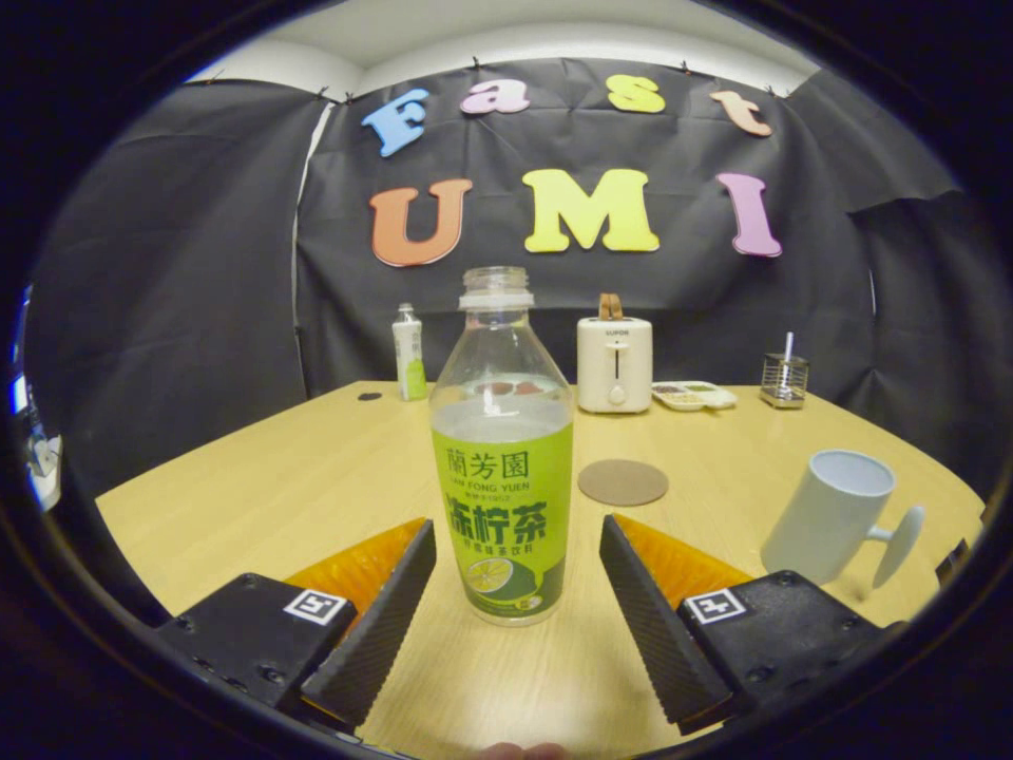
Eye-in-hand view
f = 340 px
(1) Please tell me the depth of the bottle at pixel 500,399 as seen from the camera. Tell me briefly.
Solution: It's 4.5 inches away.
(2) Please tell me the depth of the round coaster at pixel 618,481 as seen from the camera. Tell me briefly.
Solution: It's 12.4 inches away.
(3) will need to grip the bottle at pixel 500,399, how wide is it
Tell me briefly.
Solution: roughly 2.0 inches
